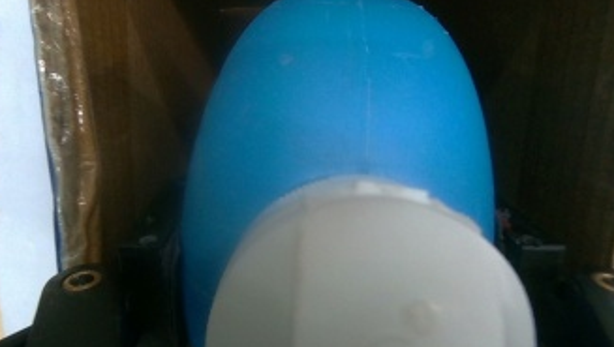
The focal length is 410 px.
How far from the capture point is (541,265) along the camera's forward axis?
0.08 metres

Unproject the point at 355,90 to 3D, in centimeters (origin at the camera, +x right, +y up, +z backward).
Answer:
(0.8, 1.5, -7.2)

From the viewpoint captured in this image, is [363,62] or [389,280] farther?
[363,62]

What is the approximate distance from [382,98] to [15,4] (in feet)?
0.78

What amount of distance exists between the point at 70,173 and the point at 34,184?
0.667ft

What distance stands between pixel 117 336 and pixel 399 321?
40 mm

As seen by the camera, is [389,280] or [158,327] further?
[158,327]

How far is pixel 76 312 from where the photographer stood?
0.200 feet

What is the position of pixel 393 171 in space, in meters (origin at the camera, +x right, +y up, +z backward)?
(0.015, 0.000, -0.071)

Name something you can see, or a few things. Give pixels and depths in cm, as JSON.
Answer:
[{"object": "blue bottle", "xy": [342, 137], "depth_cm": 7.0}]

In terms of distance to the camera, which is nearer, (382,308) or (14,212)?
(382,308)

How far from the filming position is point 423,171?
0.07 meters

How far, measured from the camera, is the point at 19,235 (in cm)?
23.5

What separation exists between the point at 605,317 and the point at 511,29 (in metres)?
0.07

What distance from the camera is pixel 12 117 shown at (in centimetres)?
22.3

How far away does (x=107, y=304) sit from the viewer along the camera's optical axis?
0.06 meters

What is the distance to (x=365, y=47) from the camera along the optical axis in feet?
0.25

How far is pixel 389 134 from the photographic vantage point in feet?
0.24
